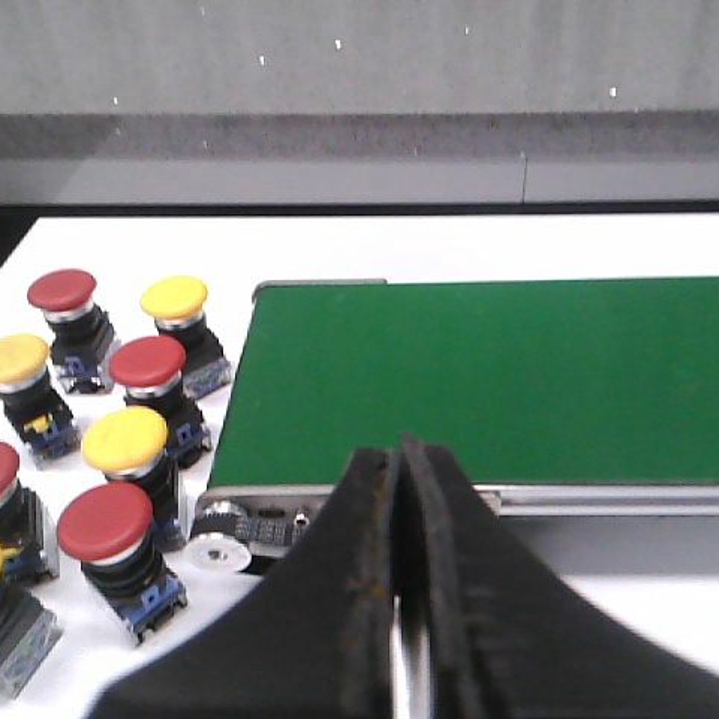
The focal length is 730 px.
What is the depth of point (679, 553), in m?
0.368
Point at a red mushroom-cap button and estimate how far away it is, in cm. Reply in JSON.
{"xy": [149, 360], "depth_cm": 38.5}
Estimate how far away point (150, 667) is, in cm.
6.1
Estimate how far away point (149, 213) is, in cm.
64.3
